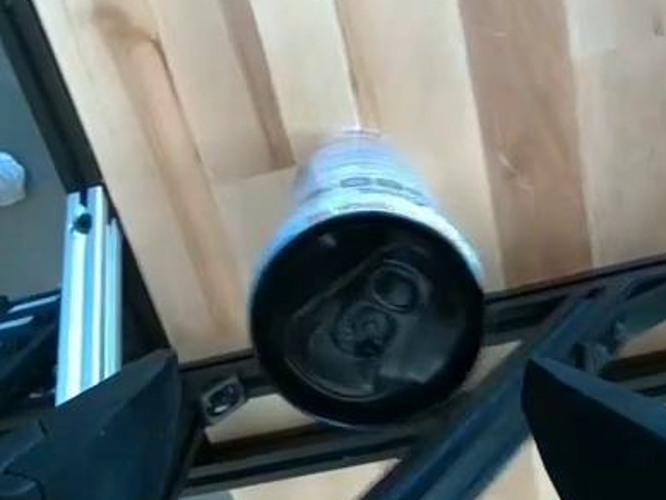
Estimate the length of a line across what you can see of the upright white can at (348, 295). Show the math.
True span ≈ 5.4 cm
Opposite edges: (258, 361), (450, 223)
Span in the image = √((450 - 258)² + (361 - 223)²) = 236 px
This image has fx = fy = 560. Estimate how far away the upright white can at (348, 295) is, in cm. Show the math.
Depth = focal length × true span / span in the image = 560 × 5.4 / 236 = 12.8 cm
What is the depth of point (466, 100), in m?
0.25
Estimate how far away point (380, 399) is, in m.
0.13
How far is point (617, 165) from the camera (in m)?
0.26
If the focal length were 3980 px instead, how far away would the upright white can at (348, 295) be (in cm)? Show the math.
Depth = focal length × true span / span in the image = 3980 × 5.4 / 236 = 91.1 cm
